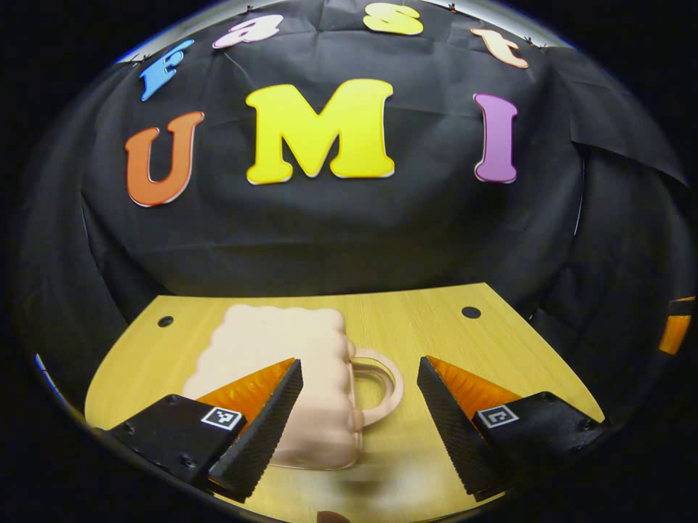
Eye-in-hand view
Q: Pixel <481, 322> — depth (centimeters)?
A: 51 cm
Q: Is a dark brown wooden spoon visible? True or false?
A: False
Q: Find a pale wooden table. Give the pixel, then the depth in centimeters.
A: <409, 319>, 55 cm
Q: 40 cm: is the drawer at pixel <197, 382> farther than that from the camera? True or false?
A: Not visible
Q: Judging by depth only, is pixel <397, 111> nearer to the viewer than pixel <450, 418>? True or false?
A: False
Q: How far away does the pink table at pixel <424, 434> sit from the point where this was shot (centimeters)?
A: No pink table in this image
